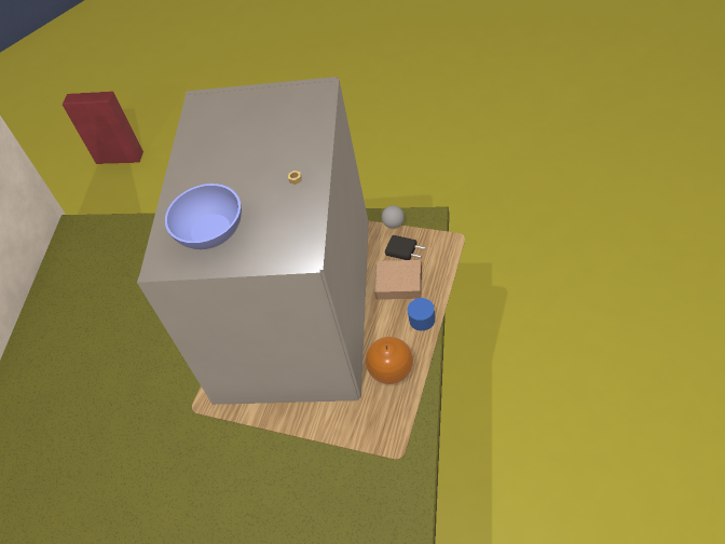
What's the distance to the cylinder at column 421, row 314 from the camera position, in centimetres? Just the number. 123.8
Is the plug at column 401, row 247 more distant from the camera than 71 centimeters? Yes
What's the camera depth reading for point column 309, row 480, in centimetres? Just the number. 113.3
Which has the larger distance to the camera, the box at column 398, row 280 or point column 283, row 138? box at column 398, row 280
Tell me how far into the scene point column 347, row 390 sits, measured from the camera. Use centimetres. Just the number. 117.2
